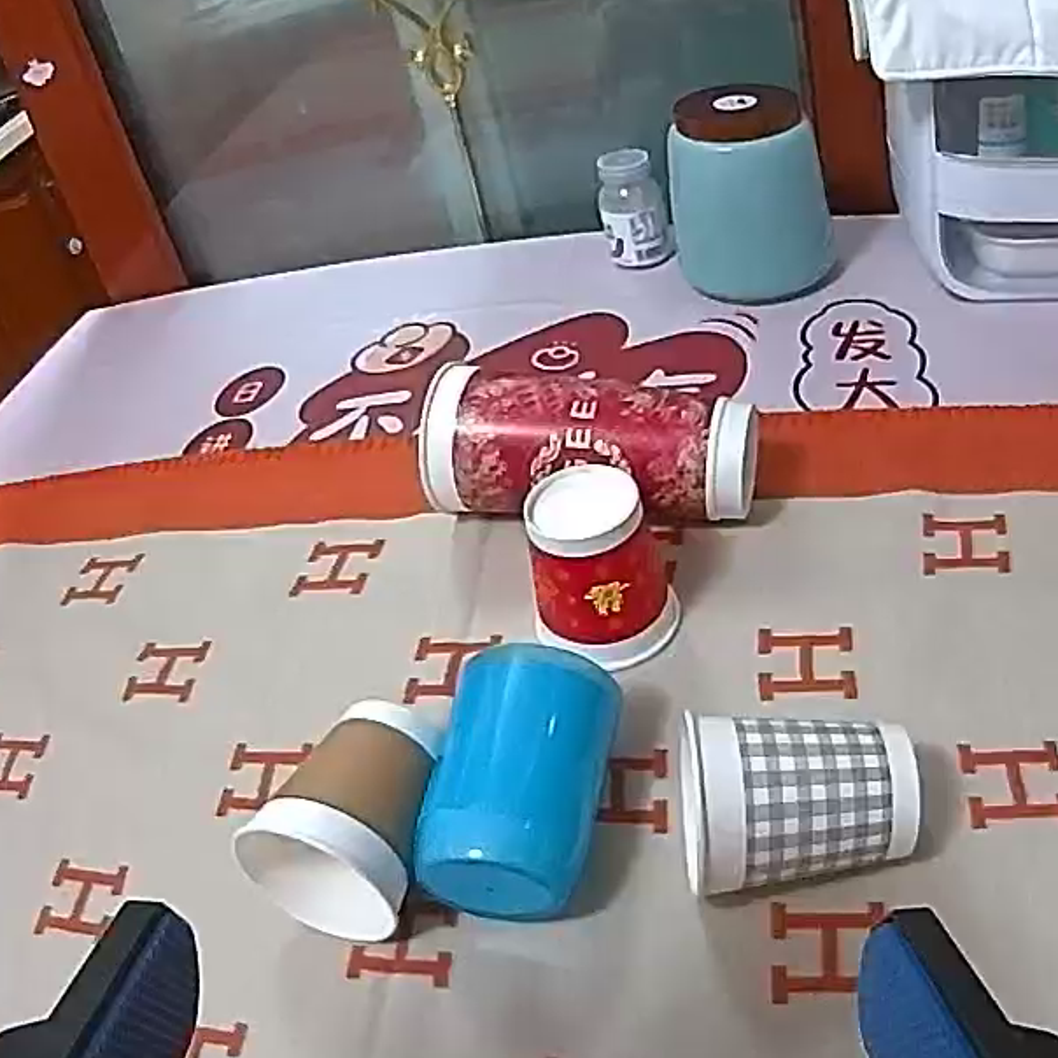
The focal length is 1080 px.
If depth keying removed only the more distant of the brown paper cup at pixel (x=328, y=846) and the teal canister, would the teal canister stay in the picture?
no

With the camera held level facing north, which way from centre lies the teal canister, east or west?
east

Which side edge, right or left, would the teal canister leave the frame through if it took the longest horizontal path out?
left

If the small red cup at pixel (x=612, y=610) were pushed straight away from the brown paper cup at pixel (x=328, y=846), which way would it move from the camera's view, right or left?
right

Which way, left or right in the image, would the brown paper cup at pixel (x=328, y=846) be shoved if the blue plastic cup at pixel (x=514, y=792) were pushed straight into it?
left

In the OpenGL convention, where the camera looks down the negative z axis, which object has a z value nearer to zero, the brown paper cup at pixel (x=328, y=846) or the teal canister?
the brown paper cup

